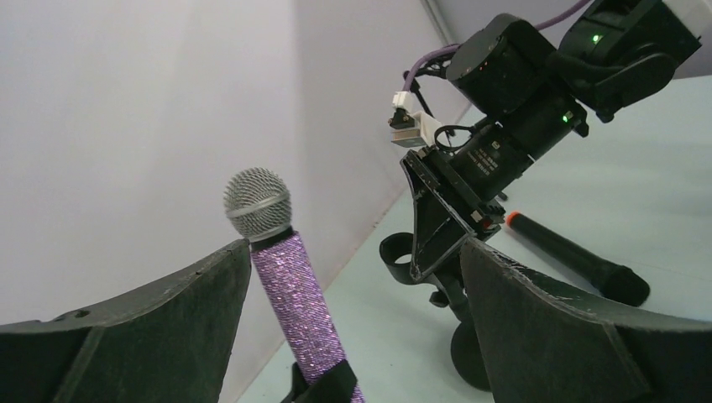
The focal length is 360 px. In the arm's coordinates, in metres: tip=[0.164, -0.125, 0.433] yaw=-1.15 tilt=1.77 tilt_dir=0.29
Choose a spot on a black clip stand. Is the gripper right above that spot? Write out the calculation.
Black clip stand: pixel (342, 378)
Going straight down, the gripper lands: below the picture
Error right in the picture ≈ -0.109 m
Error up in the picture ≈ 0.038 m
Picture right, in the arm's axes = (cos(yaw), sin(yaw)) = (cos(-1.15), sin(-1.15)) = (0.408, -0.913)
Picture up, in the arm's axes = (-sin(yaw), cos(yaw)) = (0.913, 0.408)
Move = error right × picture right + error up × picture up = -0.109 × (0.408, -0.913) + 0.038 × (0.913, 0.408) = (-0.010, 0.115) m
Goal = tip + move = (0.164, -0.125) + (-0.010, 0.115) = (0.154, -0.010) m
Distance to move = √((-0.010)² + 0.115²) = 0.115 m
Lined up (within 0.02 m)? 0.115 ≥ 0.02, so no
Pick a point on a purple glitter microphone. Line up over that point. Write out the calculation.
Purple glitter microphone: pixel (258, 205)
Going straight down, the gripper lands: below the picture
Error right in the picture ≈ -0.087 m
Error up in the picture ≈ 0.097 m
Picture right, in the arm's axes = (cos(yaw), sin(yaw)) = (cos(-1.15), sin(-1.15)) = (0.408, -0.913)
Picture up, in the arm's axes = (-sin(yaw), cos(yaw)) = (0.913, 0.408)
Move = error right × picture right + error up × picture up = -0.087 × (0.408, -0.913) + 0.097 × (0.913, 0.408) = (0.053, 0.119) m
Goal = tip + move = (0.164, -0.125) + (0.053, 0.119) = (0.217, -0.006) m
Distance to move = √(0.053² + 0.119²) = 0.130 m
Lined up before the move (within 0.02 m)? 0.130 ≥ 0.02, so no
